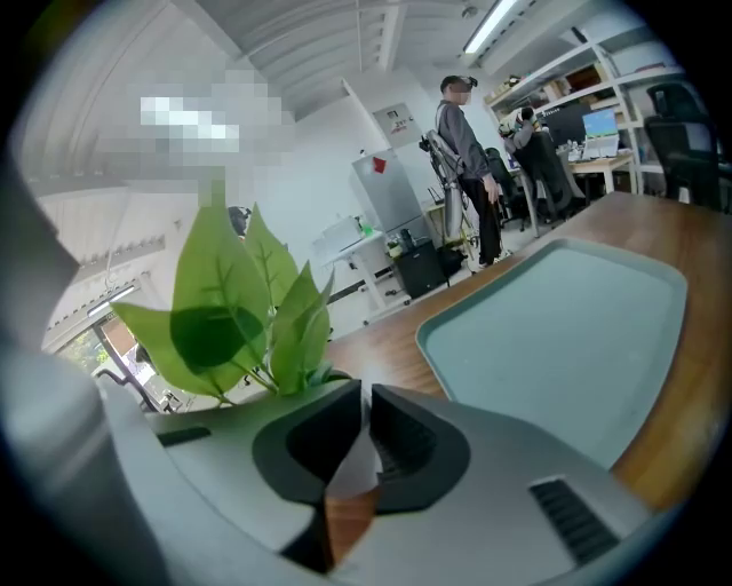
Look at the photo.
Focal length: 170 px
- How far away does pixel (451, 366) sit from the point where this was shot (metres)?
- 0.180 m.
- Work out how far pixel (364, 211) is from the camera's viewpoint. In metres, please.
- 2.217 m.
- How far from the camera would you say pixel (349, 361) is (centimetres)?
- 29.1 cm.
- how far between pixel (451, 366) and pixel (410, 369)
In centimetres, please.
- 5.6 cm.
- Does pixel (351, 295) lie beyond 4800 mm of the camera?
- Nope.
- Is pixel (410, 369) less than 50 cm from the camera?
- Yep.
